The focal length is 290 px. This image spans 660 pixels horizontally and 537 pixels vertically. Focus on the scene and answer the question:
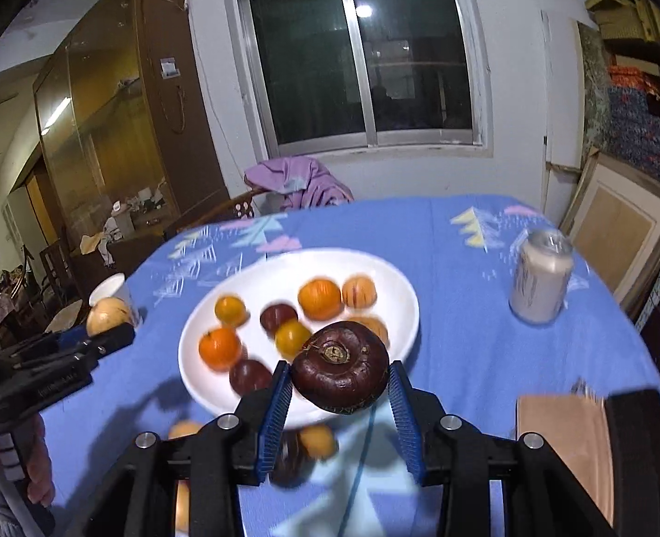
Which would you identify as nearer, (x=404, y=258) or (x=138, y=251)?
(x=404, y=258)

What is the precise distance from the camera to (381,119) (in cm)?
128.3

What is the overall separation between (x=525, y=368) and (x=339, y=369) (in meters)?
0.211

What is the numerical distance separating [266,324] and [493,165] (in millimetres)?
1333

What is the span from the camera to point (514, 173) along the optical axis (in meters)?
1.135

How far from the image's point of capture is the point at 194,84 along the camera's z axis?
112.7cm

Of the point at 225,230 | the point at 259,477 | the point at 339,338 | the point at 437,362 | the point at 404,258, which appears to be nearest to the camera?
the point at 259,477

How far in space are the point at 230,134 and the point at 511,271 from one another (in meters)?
1.449

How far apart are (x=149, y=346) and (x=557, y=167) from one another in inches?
63.80

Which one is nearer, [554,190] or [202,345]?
[202,345]

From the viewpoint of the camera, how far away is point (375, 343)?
122 millimetres

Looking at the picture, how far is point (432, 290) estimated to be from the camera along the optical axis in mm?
333

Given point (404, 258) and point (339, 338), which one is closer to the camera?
point (339, 338)

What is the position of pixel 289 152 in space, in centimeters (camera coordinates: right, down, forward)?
(-22.5, -64.1, 148.0)

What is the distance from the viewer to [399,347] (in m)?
0.235

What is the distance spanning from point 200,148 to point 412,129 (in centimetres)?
106.1

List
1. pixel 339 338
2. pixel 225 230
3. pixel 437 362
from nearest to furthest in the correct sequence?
pixel 339 338, pixel 437 362, pixel 225 230

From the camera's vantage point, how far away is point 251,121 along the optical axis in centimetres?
131.6

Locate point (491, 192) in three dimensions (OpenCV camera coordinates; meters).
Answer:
(0.787, -0.396, 1.221)

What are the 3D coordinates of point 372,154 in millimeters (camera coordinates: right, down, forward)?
(199, -551, 1296)

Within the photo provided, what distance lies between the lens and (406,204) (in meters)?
0.554

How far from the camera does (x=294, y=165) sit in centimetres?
111.5
